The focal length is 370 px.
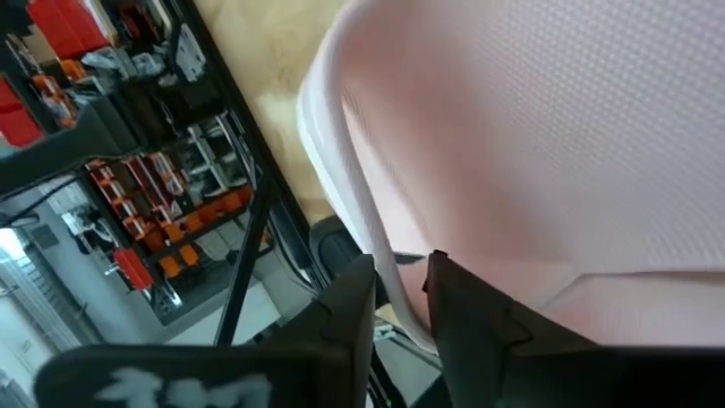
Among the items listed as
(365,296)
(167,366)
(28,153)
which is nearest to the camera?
(167,366)

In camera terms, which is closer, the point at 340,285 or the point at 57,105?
the point at 340,285

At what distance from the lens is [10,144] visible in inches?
62.61

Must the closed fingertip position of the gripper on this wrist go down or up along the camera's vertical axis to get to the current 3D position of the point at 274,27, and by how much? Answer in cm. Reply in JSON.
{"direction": "up", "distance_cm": 18.0}

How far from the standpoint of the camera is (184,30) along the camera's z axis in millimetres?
456

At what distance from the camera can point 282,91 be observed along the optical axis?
1.250 ft

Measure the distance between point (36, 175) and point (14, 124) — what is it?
1.675 m

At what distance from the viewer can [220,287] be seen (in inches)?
210.92

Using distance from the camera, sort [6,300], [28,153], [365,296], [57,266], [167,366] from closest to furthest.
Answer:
[167,366] < [365,296] < [28,153] < [6,300] < [57,266]

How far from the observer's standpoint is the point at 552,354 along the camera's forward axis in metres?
0.048

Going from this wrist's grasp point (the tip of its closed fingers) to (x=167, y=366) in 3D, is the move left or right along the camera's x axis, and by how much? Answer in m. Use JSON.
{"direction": "left", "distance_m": 0.029}

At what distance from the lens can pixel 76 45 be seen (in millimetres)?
1841

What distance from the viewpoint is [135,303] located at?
4750 millimetres

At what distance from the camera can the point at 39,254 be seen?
417.3 cm

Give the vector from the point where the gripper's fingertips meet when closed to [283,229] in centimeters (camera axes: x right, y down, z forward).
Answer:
(-13.0, 1.6, 43.5)

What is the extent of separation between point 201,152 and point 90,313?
4.010m

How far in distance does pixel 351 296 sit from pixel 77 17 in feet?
8.207

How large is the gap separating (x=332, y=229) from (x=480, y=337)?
32.9cm

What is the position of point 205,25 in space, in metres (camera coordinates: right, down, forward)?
(-0.199, -0.227, 0.456)

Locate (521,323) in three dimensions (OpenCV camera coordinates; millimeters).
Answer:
(28, 21, 64)

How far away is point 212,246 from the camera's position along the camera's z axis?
2437mm

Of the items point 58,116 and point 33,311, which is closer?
point 58,116

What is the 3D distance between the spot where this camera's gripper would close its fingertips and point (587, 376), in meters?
0.070

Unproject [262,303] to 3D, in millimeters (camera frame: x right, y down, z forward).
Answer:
(-1505, 1426, 5402)

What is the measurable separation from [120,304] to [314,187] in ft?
17.642

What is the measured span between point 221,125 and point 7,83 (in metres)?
1.714

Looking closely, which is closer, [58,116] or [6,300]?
[58,116]
